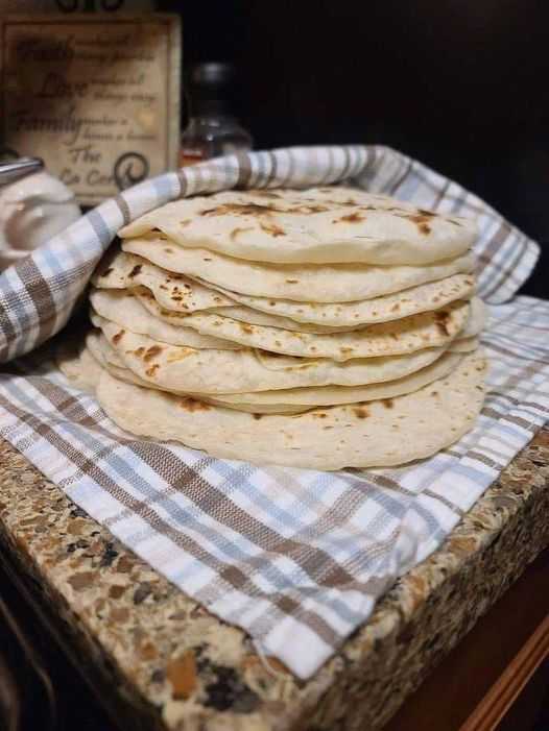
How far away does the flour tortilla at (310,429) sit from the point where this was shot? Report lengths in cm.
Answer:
51 cm.
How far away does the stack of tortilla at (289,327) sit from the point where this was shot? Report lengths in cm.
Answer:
52 cm.
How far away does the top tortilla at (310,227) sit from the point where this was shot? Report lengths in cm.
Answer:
55 cm.
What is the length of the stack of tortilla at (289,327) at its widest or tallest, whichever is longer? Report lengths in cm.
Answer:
21 cm.
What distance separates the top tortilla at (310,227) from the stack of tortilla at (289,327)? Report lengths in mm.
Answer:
65 mm.
